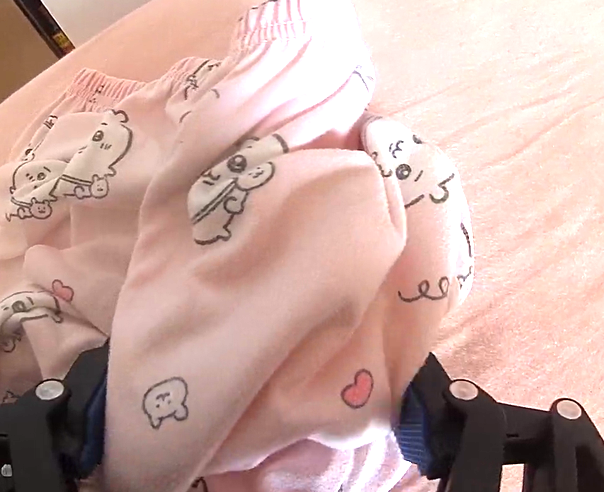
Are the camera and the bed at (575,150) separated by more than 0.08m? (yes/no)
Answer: Yes.
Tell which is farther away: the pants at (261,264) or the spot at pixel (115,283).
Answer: The spot at pixel (115,283).
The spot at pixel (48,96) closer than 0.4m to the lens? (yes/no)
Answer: Yes.
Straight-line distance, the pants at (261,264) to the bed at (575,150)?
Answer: 0.153m.
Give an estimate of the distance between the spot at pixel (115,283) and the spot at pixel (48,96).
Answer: 0.200m.
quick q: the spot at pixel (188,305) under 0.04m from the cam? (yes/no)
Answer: No.
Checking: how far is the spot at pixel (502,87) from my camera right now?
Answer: 0.161m.
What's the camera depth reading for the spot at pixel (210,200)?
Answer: 0.095m.
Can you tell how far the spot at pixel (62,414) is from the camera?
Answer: 0.069m.
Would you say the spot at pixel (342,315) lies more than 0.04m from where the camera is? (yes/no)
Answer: Yes.
